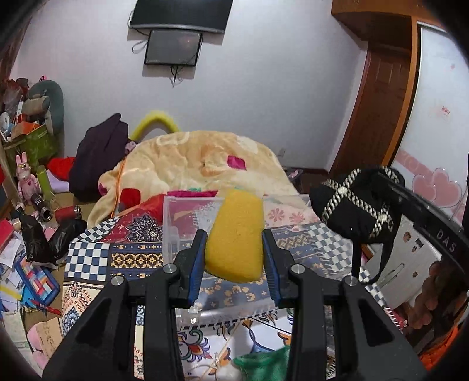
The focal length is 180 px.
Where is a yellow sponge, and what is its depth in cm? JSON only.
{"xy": [233, 248], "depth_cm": 10.2}
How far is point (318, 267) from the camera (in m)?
0.265
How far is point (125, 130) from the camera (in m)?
0.722
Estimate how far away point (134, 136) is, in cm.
127.8
